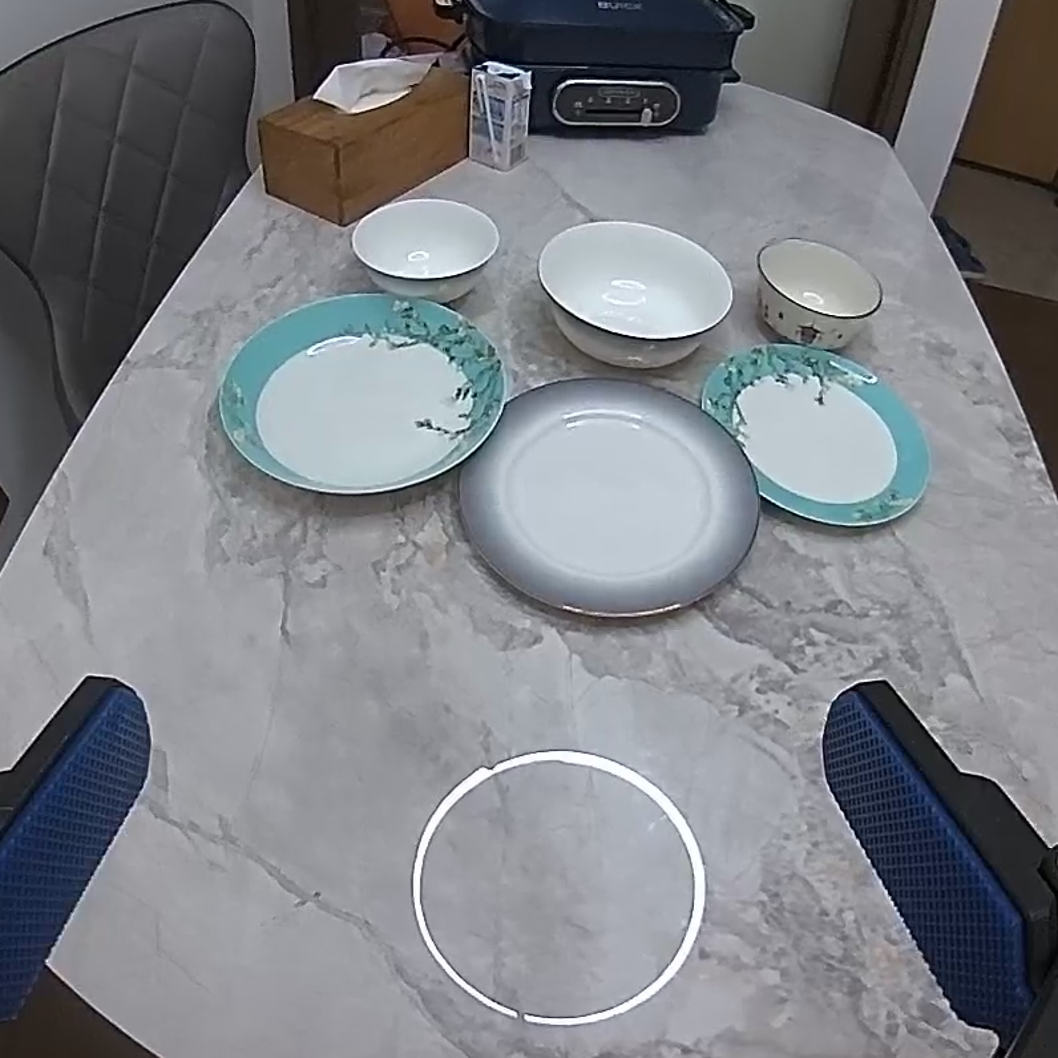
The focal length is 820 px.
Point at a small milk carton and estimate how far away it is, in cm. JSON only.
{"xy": [499, 126], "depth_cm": 82.9}
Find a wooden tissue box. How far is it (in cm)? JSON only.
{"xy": [336, 164], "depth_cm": 73.7}
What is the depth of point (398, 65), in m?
0.791
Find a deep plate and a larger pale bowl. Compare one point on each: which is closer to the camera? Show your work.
Deep plate: at (602, 499), depth ≈ 57.4 cm
Larger pale bowl: at (639, 295), depth ≈ 72.9 cm
Compare the depths: 57.4 < 72.9
Closer: deep plate
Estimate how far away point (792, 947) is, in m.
0.369
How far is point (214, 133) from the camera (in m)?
1.047
